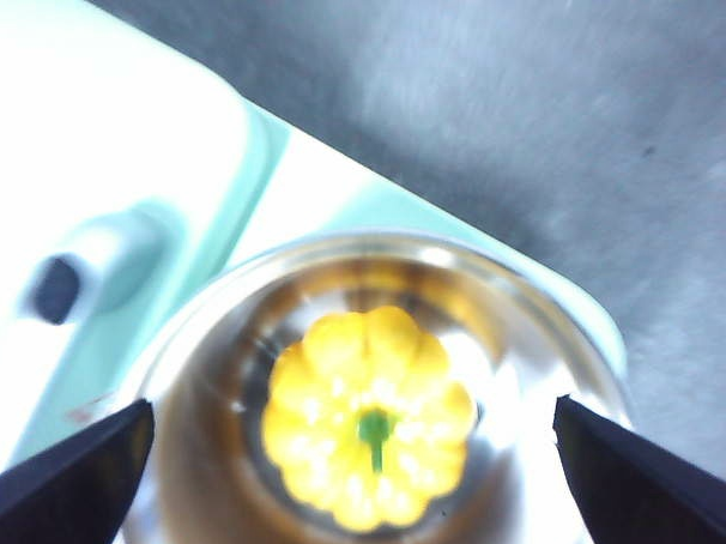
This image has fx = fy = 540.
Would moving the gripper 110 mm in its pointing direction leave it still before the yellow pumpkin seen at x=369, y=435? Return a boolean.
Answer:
false
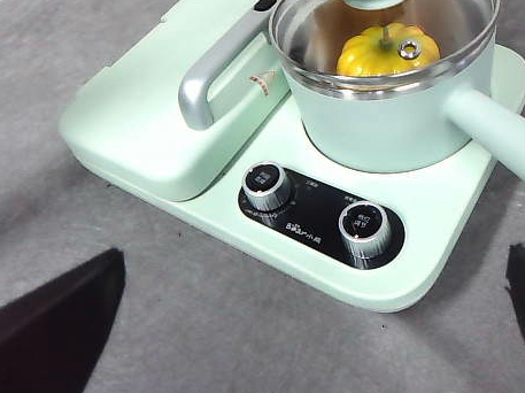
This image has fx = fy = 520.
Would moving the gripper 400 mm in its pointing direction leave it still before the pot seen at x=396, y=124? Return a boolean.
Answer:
false
